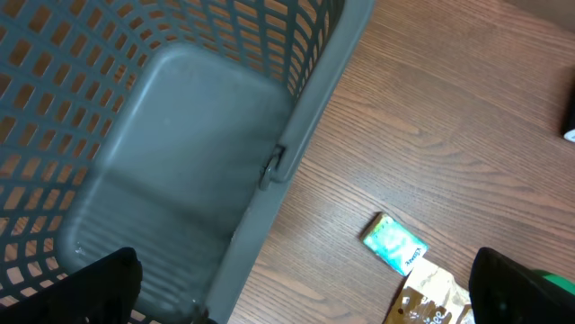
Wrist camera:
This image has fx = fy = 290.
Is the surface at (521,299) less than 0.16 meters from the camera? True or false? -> true
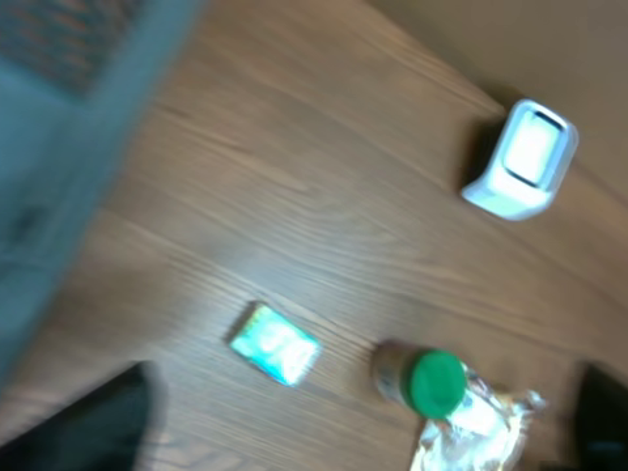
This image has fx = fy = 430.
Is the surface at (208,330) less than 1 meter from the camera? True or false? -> true
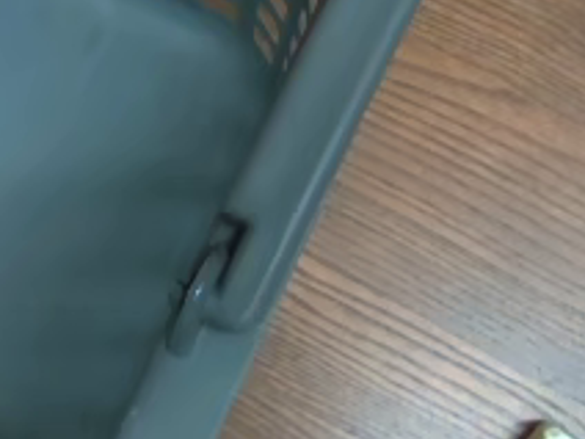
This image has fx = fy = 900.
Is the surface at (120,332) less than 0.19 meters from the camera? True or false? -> false
